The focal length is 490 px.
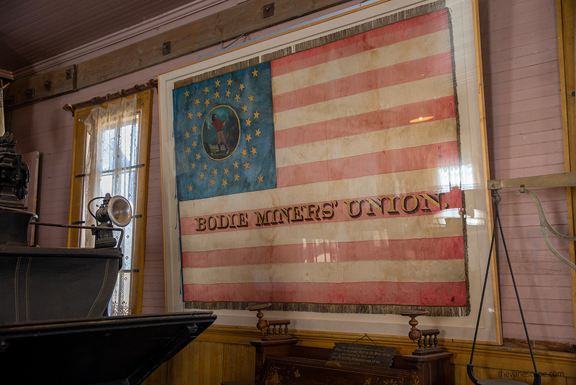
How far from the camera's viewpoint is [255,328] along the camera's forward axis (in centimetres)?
356

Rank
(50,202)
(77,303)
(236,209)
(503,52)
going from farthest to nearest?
(50,202)
(236,209)
(503,52)
(77,303)

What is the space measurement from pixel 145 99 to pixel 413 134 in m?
2.72

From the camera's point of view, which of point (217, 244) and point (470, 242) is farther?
point (217, 244)

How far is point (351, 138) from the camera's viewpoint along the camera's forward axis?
3180 mm

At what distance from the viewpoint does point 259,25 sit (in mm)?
3904

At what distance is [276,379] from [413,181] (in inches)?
58.0

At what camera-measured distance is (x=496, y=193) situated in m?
2.58

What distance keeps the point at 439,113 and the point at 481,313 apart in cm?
114

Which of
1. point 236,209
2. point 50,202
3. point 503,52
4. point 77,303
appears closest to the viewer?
point 77,303

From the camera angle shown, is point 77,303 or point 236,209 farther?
point 236,209

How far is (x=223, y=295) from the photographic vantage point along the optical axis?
379cm

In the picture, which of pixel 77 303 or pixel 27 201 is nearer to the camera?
pixel 77 303

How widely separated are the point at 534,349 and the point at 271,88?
238cm

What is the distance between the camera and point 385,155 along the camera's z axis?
9.96ft

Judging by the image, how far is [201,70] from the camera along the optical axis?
407 centimetres

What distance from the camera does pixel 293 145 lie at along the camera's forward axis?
3.46m

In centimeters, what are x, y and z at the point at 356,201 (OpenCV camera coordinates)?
(44, 6, 313)

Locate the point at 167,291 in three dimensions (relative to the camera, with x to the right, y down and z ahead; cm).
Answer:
(-102, 83, 412)

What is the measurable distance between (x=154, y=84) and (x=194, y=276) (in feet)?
6.01

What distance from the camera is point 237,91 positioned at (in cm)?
383

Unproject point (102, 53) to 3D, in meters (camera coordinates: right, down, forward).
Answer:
(-1.97, -1.48, 5.17)

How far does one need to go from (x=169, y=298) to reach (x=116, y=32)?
2767 mm
